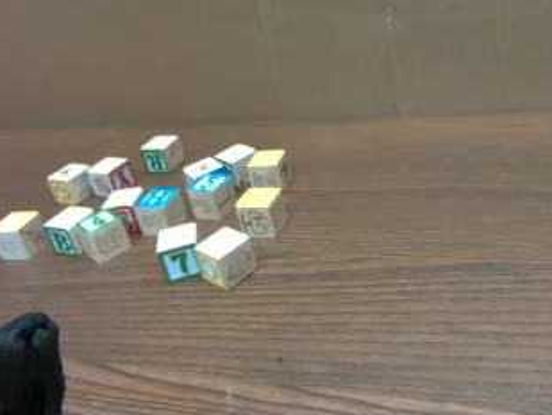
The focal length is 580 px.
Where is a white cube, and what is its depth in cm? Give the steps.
Position in the image: (16, 233)
Opposite edges: (9, 215), (30, 257)
Size in pixels = sqrt((30 - 9)**2 + (257 - 215)**2) = 47 px
Actual size ~ 4.1 cm
Distance = focal length * actual size / size in pixels = 580 * 4.1 / 47 = 50.6 cm
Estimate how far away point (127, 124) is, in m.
0.805
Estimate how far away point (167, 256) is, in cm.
42.7
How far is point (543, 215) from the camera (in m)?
0.441
